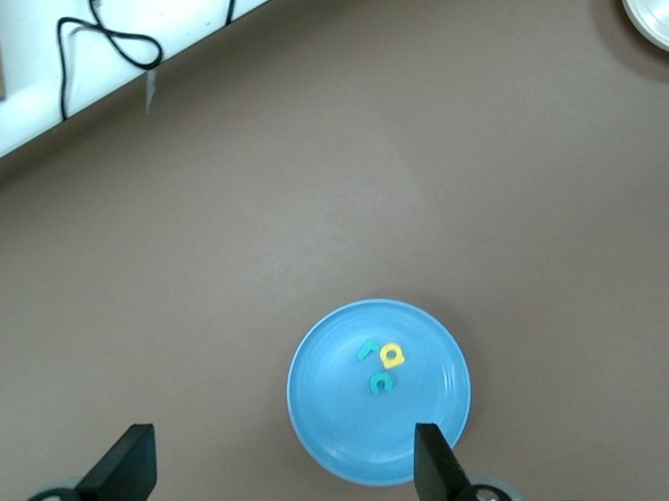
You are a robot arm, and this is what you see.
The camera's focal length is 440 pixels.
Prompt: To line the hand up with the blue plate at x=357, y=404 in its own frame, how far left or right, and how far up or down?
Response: right by 0.058 m, then down by 0.119 m

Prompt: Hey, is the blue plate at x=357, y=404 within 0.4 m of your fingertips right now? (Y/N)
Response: Y

